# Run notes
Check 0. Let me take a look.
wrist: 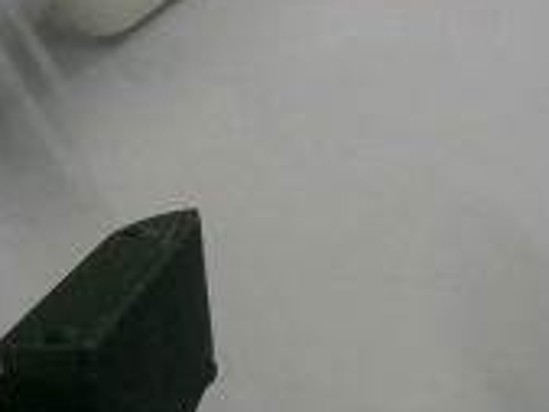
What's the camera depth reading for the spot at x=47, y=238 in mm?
276 mm
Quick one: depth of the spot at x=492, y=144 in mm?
213 mm
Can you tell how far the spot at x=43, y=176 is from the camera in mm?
300 mm
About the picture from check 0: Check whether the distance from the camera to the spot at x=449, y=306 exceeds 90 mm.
yes
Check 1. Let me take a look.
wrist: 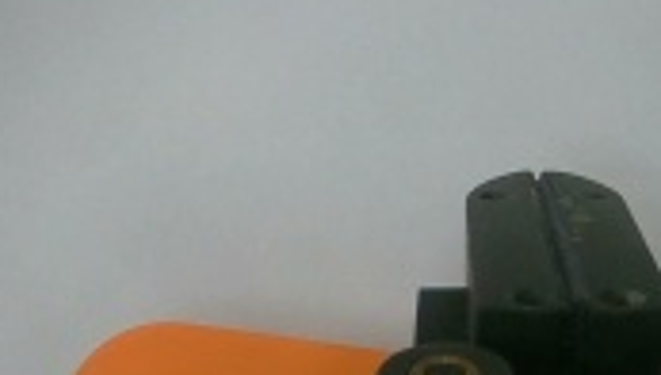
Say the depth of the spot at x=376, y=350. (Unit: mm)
104 mm
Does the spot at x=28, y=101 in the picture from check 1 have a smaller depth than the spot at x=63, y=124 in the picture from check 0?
yes
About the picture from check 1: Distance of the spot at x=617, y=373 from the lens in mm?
75 mm
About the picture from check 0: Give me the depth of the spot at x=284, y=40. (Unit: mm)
289 mm
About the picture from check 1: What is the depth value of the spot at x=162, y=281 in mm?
140 mm
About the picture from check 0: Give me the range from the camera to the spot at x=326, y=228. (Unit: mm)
221 mm
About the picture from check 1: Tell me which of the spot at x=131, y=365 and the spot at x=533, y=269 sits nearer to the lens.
the spot at x=533, y=269
